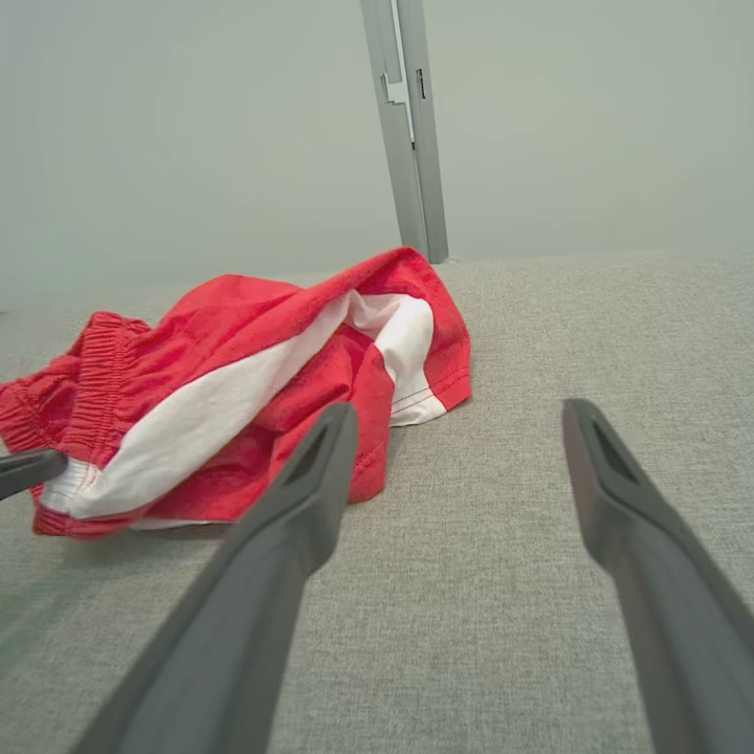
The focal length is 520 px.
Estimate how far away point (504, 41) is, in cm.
64.5
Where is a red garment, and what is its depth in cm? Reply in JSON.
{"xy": [177, 404], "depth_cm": 21.0}
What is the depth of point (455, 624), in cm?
19.0
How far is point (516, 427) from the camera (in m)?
0.265
